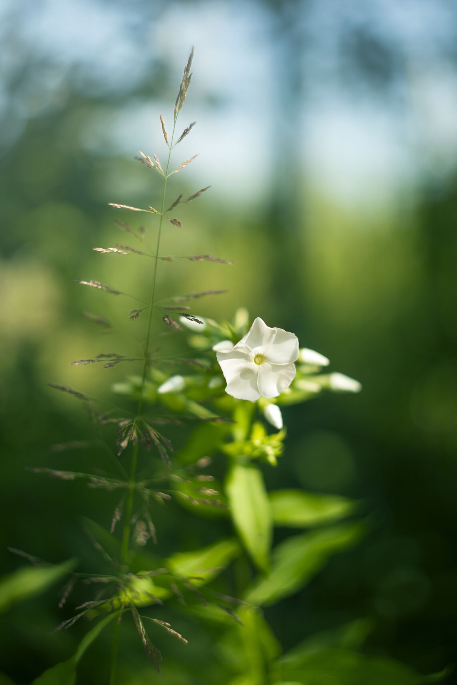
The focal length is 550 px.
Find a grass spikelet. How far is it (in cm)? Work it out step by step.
Location: (209, 259)
Opposite edges: (185, 257), (236, 262)
Apparent span = sqrt((236 - 185)^2 + (262 - 257)^2) = 51 px
True span: about 1.5 cm
Depth = focal length * true span / apparent span = 550 * 1.5 / 51 = 16.2 cm
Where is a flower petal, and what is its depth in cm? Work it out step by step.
Location: (240, 372)
Opposite edges: (233, 348), (251, 401)
Apparent span = sqrt((251 - 233)^2 + (401 - 348)^2) = 56 px
True span: about 1.7 cm
Depth = focal length * true span / apparent span = 550 * 1.7 / 56 = 16.7 cm
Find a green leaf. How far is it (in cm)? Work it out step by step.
Location: (302, 561)
Opposite edges: (247, 601), (358, 521)
Apparent span = sqrt((358 - 247)^2 + (601 - 521)^2) = 137 px
True span: about 5.3 cm
Depth = focal length * true span / apparent span = 550 * 5.3 / 137 = 21.3 cm
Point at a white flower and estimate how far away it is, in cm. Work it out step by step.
Location: (260, 362)
Opposite edges: (227, 392), (292, 333)
Apparent span = sqrt((292 - 227)^2 + (392 - 333)^2) = 88 px
True span: about 2.7 cm
Depth = focal length * true span / apparent span = 550 * 2.7 / 88 = 16.9 cm
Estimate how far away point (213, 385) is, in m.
0.199
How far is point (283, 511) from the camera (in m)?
0.220
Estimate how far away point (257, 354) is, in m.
0.171
